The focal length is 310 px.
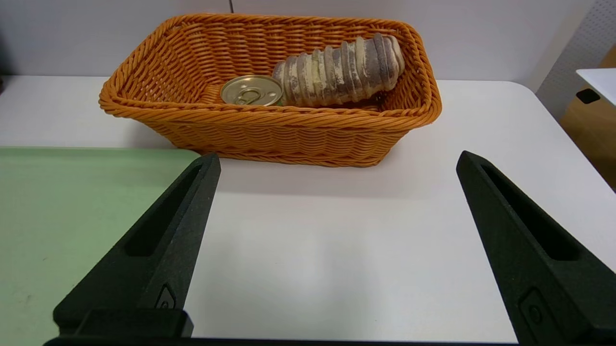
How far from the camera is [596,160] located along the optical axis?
1378 millimetres

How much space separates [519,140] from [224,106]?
0.344 metres

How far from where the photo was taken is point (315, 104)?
363mm

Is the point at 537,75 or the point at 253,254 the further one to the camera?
the point at 537,75

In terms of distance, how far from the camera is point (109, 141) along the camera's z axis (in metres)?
0.365

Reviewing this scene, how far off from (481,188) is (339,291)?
165 millimetres

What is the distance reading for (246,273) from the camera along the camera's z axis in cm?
25.6

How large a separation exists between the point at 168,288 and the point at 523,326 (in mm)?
95

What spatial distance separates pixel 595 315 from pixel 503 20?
0.440 metres

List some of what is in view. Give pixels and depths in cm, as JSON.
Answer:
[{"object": "orange basket", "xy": [270, 125], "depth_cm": 26.1}]

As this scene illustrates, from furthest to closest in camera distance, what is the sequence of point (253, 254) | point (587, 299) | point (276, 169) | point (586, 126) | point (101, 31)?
point (586, 126) → point (101, 31) → point (276, 169) → point (253, 254) → point (587, 299)

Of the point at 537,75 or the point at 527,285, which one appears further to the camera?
the point at 537,75

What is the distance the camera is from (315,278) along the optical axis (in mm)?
253

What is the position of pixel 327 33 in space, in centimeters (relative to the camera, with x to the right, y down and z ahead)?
(2.1, -17.4, 37.7)

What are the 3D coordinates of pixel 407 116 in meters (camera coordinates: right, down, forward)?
(0.078, -0.049, 0.251)

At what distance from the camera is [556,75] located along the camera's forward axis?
3.845 ft

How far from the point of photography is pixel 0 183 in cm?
31.4

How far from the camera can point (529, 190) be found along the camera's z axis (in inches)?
12.65
